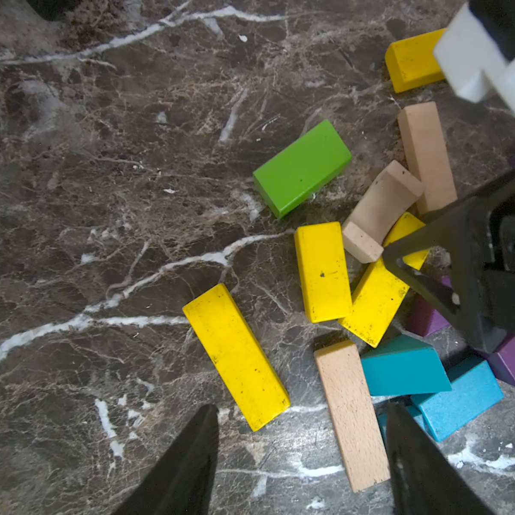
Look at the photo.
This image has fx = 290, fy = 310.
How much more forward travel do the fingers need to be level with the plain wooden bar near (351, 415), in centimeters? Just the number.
6.6
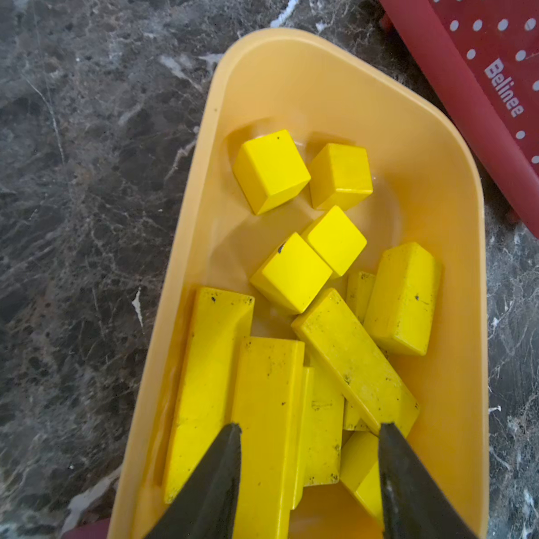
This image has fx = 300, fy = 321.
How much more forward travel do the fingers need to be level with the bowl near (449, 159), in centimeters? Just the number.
14.0
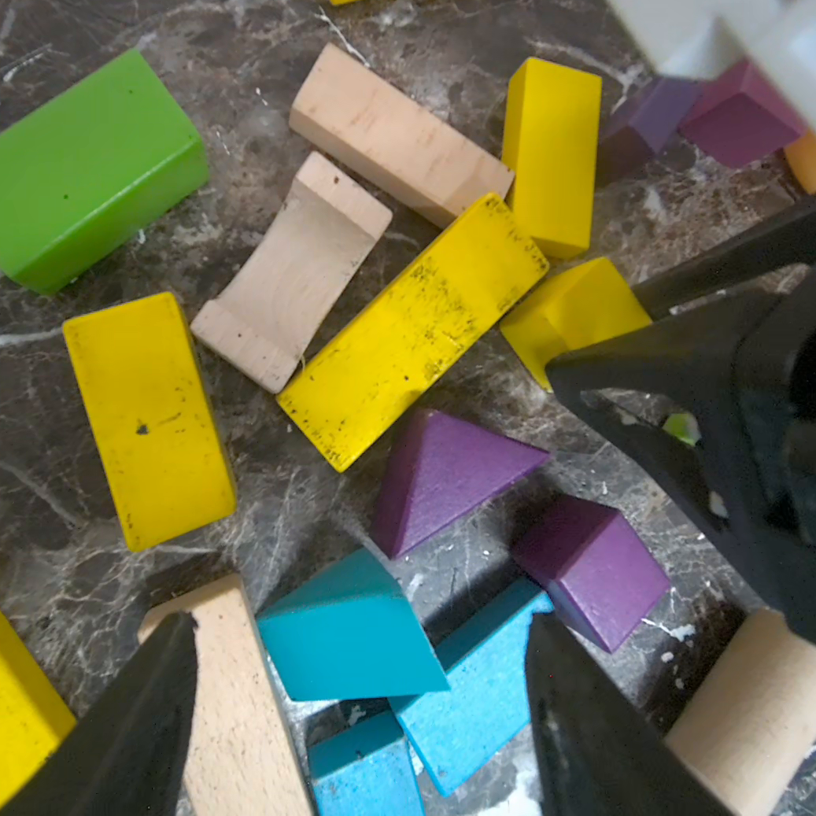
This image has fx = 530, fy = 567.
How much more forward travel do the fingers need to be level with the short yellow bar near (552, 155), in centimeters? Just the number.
13.0
